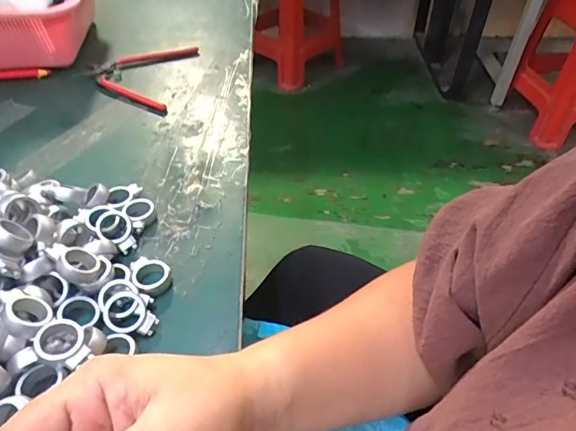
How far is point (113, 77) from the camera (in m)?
0.522
